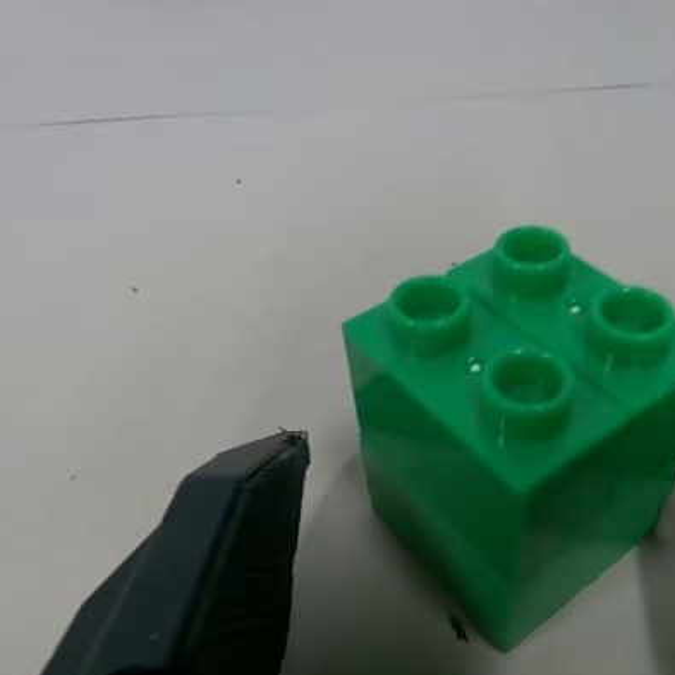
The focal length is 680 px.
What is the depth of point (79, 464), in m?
0.12
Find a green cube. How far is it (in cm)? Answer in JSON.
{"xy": [528, 438], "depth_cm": 7.2}
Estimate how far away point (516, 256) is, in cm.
9.3
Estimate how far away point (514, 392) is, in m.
0.08
